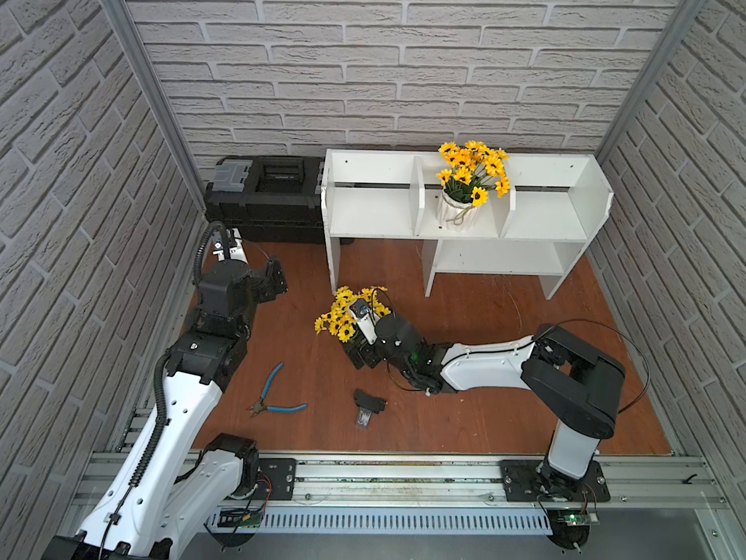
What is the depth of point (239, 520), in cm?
71.7
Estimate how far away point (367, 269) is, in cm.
107.0
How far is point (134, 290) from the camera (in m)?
0.915
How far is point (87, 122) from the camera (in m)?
0.744
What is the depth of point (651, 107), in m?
0.935
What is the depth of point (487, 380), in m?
0.581
